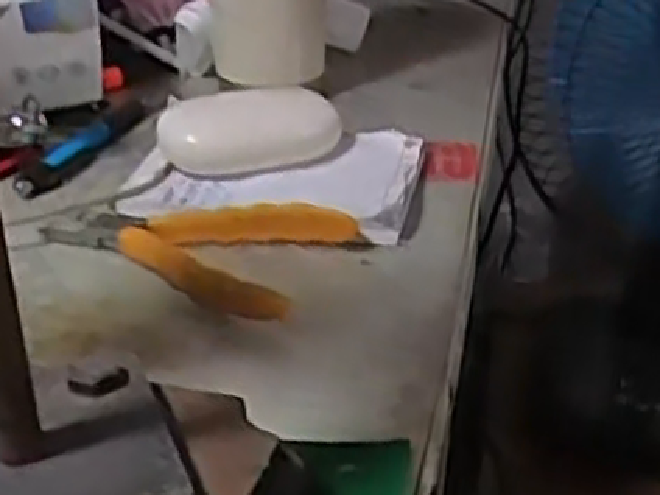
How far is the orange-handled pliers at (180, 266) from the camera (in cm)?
51.4
